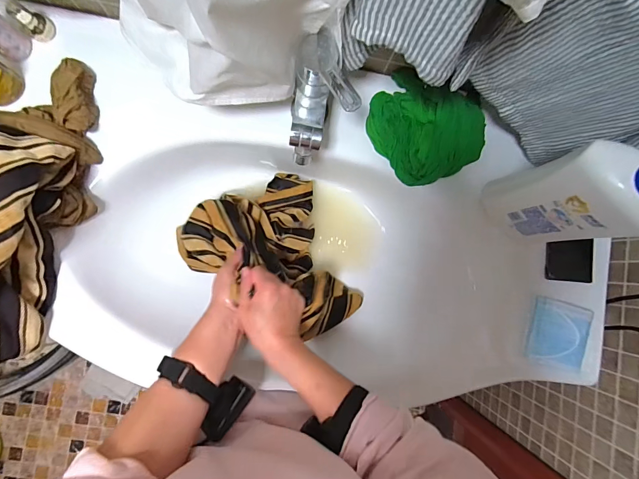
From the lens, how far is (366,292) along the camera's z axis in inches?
24.67

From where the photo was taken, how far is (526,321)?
53.7 centimetres

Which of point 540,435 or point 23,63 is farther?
point 540,435

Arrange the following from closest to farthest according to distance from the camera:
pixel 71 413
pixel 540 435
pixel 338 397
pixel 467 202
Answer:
pixel 338 397
pixel 467 202
pixel 540 435
pixel 71 413

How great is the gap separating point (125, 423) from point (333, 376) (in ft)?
0.715

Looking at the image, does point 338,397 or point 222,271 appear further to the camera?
point 222,271

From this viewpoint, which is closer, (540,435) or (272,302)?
(272,302)

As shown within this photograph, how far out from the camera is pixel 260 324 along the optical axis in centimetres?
42.8

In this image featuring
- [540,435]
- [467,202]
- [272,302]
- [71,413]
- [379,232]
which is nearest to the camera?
[272,302]

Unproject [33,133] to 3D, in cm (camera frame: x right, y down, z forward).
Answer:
(-37.3, -13.8, 46.3)

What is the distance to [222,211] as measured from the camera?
0.532 meters

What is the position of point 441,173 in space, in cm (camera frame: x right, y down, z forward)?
(17.2, -9.3, 50.2)

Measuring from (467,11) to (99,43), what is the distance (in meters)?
0.513

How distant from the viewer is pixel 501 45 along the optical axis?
0.373m

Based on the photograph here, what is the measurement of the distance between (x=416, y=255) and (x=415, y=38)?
0.360 m

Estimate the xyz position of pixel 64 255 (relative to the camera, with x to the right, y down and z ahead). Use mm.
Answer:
(-353, 22, 492)

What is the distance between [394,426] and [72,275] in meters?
0.464

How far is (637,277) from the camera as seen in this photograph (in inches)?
25.49

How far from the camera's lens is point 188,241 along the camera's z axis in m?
0.539

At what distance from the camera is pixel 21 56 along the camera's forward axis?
505 millimetres

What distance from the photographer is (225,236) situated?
20.93 inches

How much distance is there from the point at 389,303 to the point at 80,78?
0.565 meters

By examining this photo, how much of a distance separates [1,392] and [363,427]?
4.931 ft
